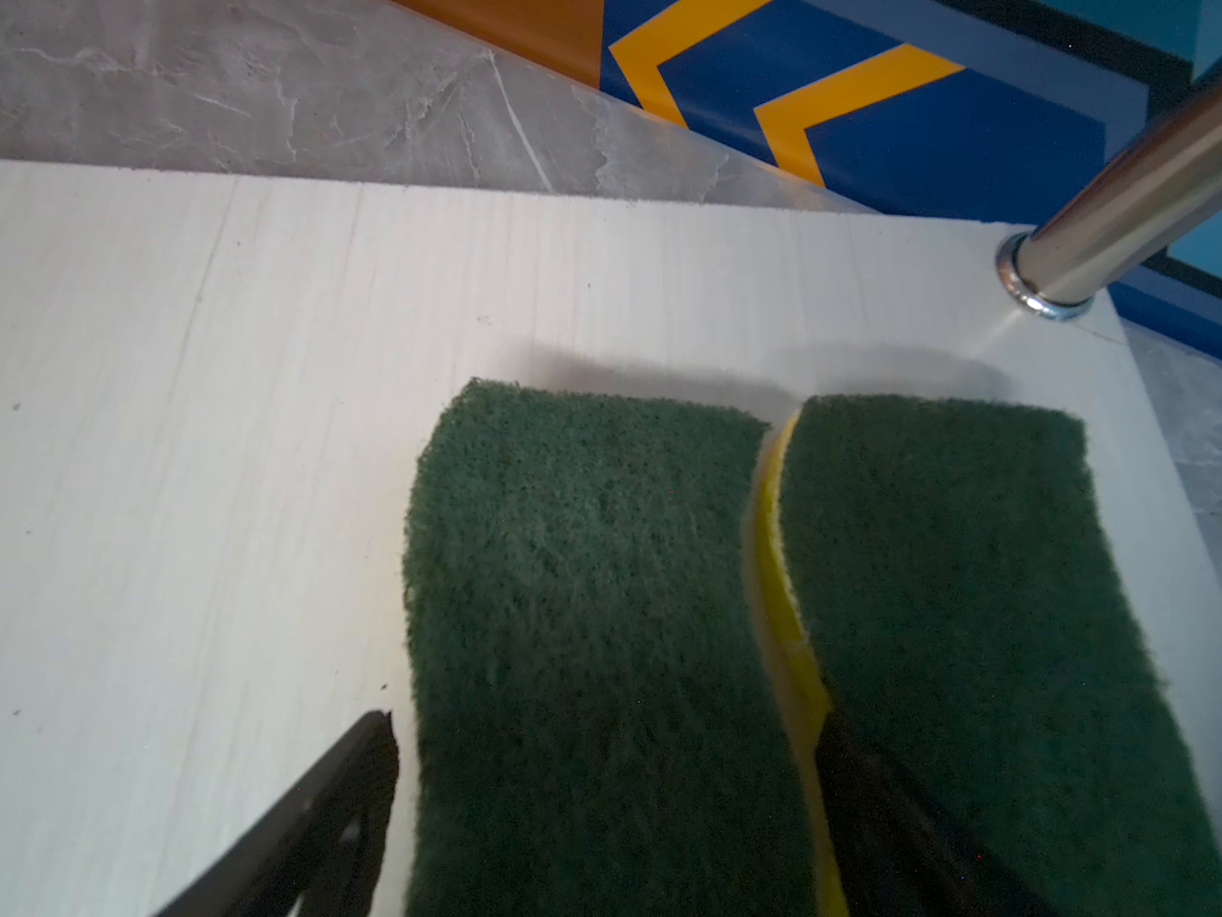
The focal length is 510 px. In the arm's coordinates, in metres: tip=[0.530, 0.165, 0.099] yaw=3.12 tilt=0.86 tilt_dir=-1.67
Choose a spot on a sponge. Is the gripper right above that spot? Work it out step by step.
Sponge: at (609, 791)
Where the gripper would land: (621, 743)
Error right in the picture: about -0.003 m
Error up in the picture: about -0.006 m
Picture right, in the arm's axes = (cos(yaw), sin(yaw)) = (cos(3.12), sin(3.12)) = (-1.000, 0.022)
Picture up, in the arm's axes = (-sin(yaw), cos(yaw)) = (-0.022, -1.000)
Move = error right * picture right + error up * picture up = -0.003 * (-1.000, 0.022) + (-0.006) * (-0.022, -1.000) = (0.003, 0.006) m
Goal = tip + move = (0.530, 0.165) + (0.003, 0.006) = (0.533, 0.171) m
Length of the move = sqrt(0.003^2 + 0.006^2) = 0.007 m
Lined up (within 0.02 m)? 0.007 < 0.02, so yes
